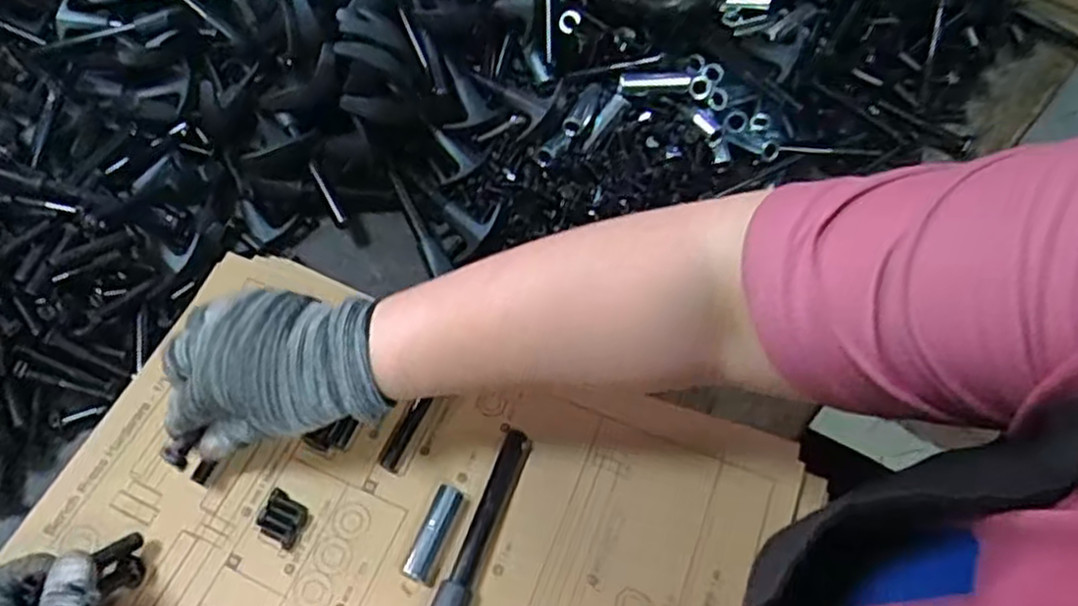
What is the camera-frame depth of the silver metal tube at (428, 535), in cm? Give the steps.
Edges: (452, 485), (413, 581)
Physical size parallel to the image plane ≈ 5.5 cm
Size in the image = √((452 − 413)² + (581 − 485)²) = 104 px
Focal length ≈ 760 px
Distance = focal length × physical size ÷ size in the image = 760 × 5.5 ÷ 104 = 40.2 cm
